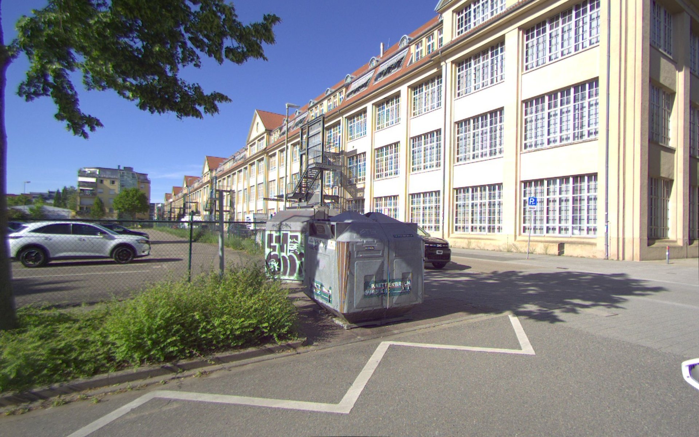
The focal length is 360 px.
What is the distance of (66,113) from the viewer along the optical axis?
4.53 meters

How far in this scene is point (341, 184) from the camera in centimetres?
4501

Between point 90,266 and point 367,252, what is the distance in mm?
11751

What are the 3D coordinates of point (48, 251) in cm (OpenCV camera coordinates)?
(-1106, 106, 1304)

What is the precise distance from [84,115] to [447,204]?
27273 mm

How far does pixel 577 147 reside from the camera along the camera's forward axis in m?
21.2

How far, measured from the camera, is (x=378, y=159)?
129 ft

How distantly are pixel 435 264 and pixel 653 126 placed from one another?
726 inches

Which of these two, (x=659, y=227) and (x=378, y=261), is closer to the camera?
(x=378, y=261)

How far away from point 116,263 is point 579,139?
24.3 metres

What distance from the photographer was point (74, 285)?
28.5 ft

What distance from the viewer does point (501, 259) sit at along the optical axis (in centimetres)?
1760

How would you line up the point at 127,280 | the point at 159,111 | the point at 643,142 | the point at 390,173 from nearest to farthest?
the point at 159,111 → the point at 127,280 → the point at 643,142 → the point at 390,173

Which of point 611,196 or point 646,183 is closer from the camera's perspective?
point 611,196

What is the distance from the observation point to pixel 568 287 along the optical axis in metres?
9.23

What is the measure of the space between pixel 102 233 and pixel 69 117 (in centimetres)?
1126

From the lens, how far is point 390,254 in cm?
534

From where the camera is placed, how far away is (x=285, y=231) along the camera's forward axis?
903 centimetres

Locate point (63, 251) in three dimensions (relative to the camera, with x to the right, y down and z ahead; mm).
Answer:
(-10695, 1064, 13261)

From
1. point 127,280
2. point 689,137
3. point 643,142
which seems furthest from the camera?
point 689,137

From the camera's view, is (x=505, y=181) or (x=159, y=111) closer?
(x=159, y=111)

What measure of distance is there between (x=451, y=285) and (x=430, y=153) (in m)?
25.3

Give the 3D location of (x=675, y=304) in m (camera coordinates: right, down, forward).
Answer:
(6.90, 1.71, 7.64)
